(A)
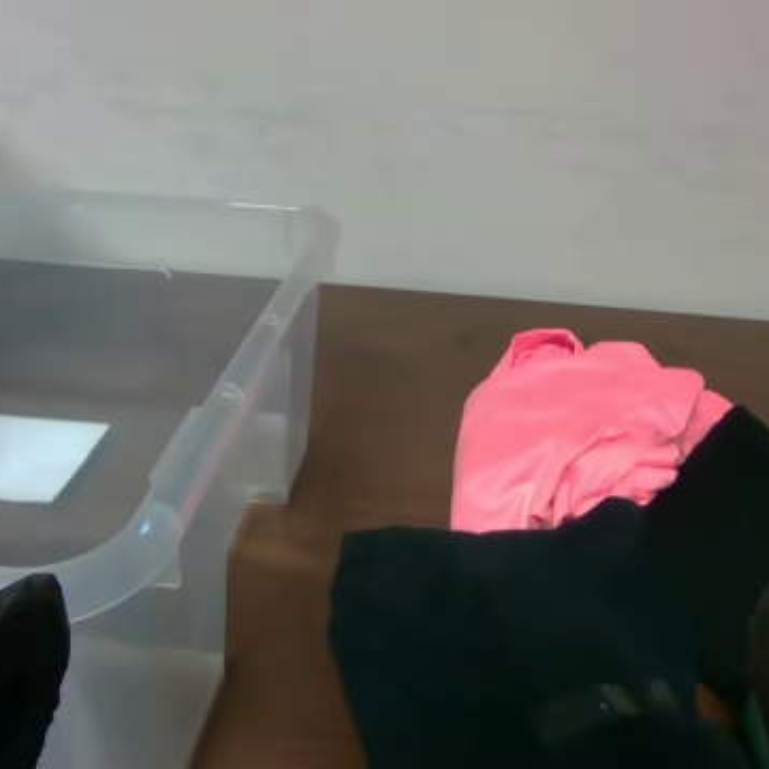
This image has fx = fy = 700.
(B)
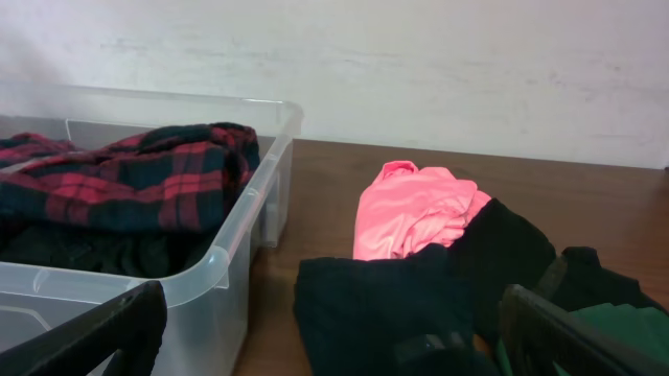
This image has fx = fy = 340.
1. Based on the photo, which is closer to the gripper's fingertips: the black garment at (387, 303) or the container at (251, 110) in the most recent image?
The black garment.
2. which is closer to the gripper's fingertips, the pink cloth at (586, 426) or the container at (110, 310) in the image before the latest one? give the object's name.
The pink cloth.
